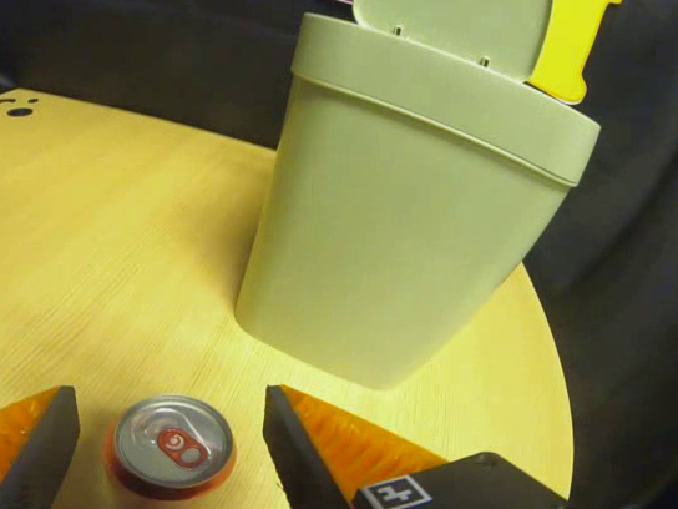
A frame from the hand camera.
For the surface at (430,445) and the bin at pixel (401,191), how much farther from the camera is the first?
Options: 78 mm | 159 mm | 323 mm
78 mm
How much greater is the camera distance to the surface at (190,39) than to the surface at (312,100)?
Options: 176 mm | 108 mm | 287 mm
287 mm
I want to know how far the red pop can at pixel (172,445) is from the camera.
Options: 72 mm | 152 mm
152 mm
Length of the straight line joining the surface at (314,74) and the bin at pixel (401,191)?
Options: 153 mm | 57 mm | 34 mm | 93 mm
93 mm
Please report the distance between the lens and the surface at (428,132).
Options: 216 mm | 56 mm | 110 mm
216 mm
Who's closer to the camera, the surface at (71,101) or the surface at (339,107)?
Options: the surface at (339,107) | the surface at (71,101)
the surface at (339,107)
